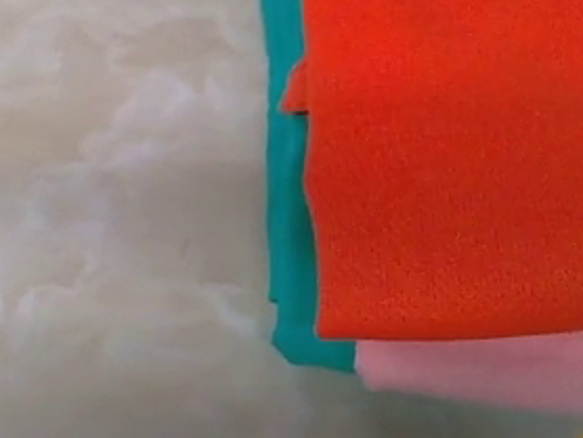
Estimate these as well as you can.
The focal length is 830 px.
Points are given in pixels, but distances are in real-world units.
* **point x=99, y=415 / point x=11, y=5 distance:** 15.8 centimeters
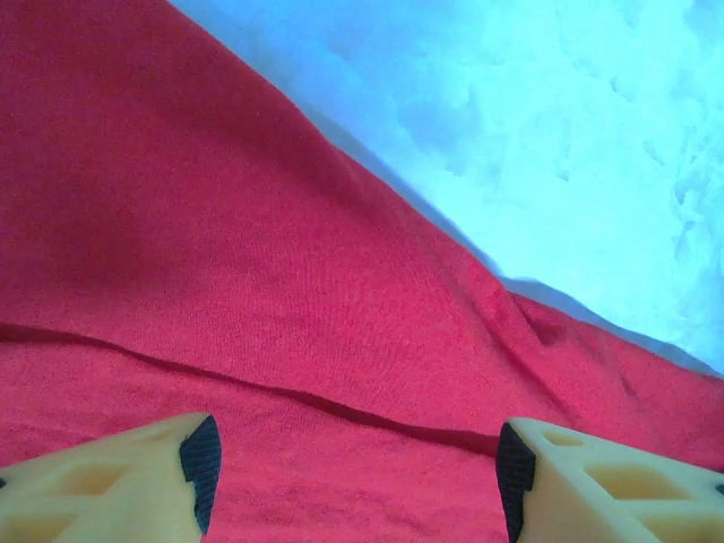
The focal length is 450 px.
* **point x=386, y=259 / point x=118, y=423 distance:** 9.8 centimeters
